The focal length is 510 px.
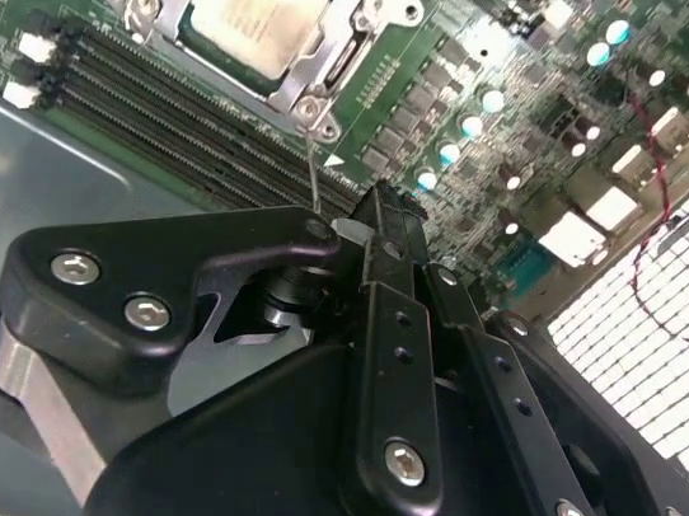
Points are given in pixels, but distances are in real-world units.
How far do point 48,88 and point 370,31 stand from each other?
0.12m

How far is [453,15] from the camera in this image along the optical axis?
0.600 ft

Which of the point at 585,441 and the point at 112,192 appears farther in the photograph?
the point at 112,192

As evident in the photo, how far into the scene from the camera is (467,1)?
0.591ft

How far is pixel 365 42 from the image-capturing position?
7.28 inches

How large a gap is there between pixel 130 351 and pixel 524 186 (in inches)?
7.51

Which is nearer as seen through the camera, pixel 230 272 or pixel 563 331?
pixel 230 272

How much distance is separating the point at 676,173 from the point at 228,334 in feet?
0.58

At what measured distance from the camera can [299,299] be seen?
0.11 meters

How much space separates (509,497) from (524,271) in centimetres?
17.4

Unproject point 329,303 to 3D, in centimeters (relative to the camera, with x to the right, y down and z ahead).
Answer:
(-0.3, 1.0, 11.3)

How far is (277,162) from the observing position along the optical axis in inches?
8.46

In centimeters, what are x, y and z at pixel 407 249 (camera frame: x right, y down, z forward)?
(1.6, -0.2, 12.6)

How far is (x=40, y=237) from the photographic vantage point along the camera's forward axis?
7.3cm

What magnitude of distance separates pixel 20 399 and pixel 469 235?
19.2cm

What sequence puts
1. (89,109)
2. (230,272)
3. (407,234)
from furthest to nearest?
1. (89,109)
2. (407,234)
3. (230,272)

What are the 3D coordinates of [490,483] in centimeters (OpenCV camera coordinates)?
(2.1, 3.3, 7.4)

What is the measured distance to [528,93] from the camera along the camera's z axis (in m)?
0.20

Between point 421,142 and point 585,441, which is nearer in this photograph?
point 585,441

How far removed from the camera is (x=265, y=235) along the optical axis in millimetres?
100

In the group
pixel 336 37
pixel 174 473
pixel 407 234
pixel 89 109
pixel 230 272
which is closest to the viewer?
pixel 174 473

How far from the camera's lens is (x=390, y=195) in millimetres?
155

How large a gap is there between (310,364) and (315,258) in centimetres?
2.9
